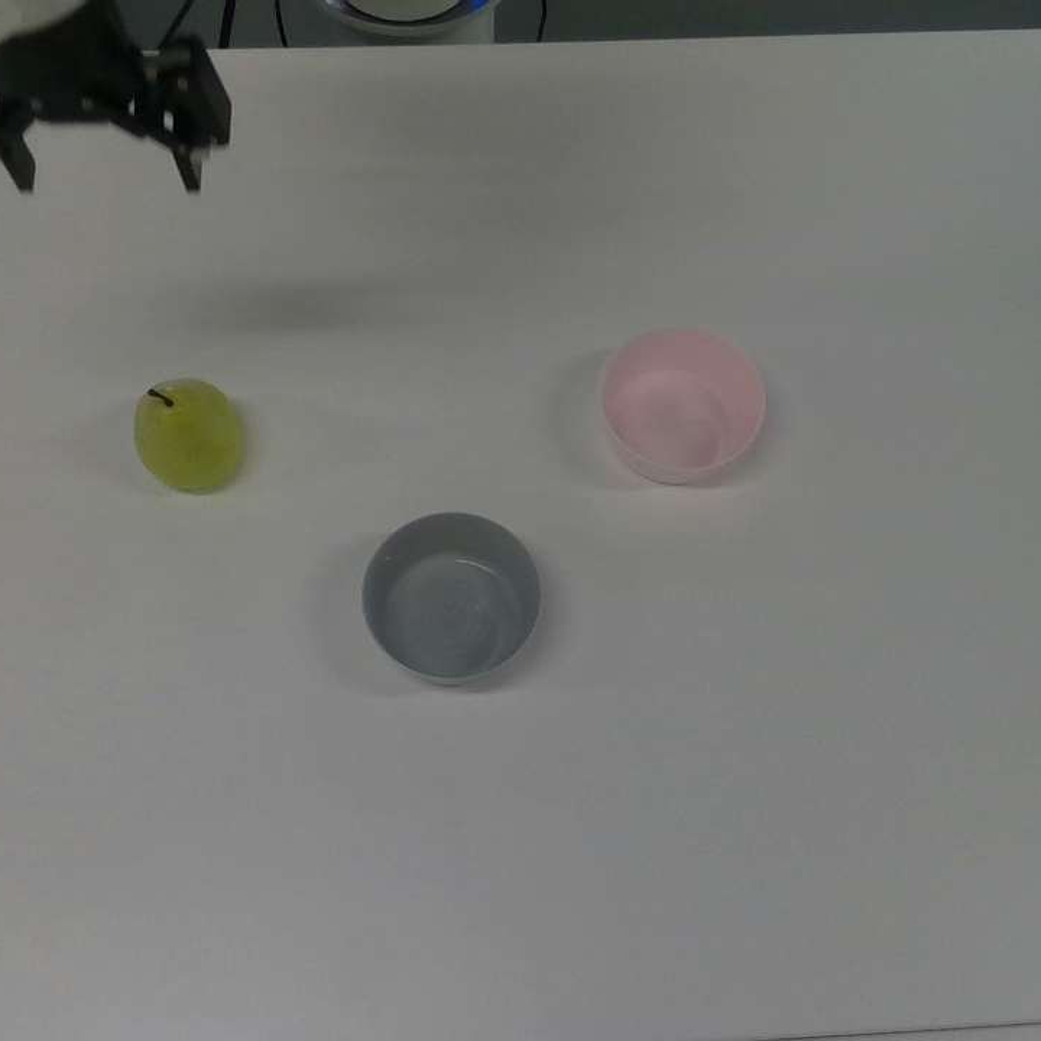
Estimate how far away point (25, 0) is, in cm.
54.6
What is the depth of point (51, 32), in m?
0.576
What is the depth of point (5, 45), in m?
0.577
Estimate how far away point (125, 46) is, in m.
0.628
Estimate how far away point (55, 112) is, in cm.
65.9
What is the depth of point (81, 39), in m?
0.591
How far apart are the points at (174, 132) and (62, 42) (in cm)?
9.8
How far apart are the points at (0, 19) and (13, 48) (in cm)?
3.2
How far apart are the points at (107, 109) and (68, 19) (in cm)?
7.3
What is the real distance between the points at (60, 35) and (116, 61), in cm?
4.4
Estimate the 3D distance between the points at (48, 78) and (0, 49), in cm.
2.5
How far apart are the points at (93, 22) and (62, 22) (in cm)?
1.9
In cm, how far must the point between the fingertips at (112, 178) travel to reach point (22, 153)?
4.8
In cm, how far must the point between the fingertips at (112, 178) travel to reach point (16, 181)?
5.1
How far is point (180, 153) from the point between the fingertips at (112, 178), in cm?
6.0
